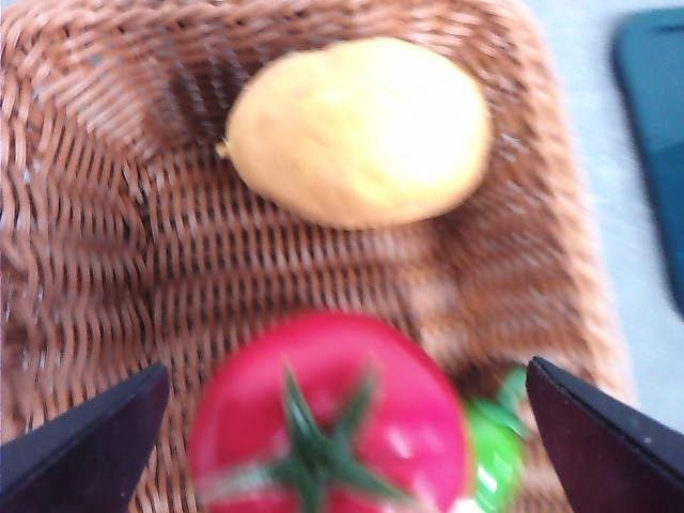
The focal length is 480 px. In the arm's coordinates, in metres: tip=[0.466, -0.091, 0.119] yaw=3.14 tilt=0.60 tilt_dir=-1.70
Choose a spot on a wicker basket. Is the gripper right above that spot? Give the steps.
Wicker basket: pixel (143, 257)
Where the gripper would land: (350, 374)
Offset right in the picture ~ -0.082 m
Offset up in the picture ~ 0.050 m
Picture right, in the arm's axes = (cos(yaw), sin(yaw)) = (cos(3.14), sin(3.14)) = (-1.000, 0.002)
Picture up, in the arm's axes = (-sin(yaw), cos(yaw)) = (-0.002, -1.000)
Move = offset right * picture right + offset up * picture up = -0.082 * (-1.000, 0.002) + 0.050 * (-0.002, -1.000) = (0.082, -0.050) m
Target = tip + move = (0.466, -0.091) + (0.082, -0.050) = (0.548, -0.141) m
Distance to move = sqrt(0.082**2 + (-0.050)**2) = 0.096 m
Lined up (within 0.02 m)? 0.096 >= 0.02, so no
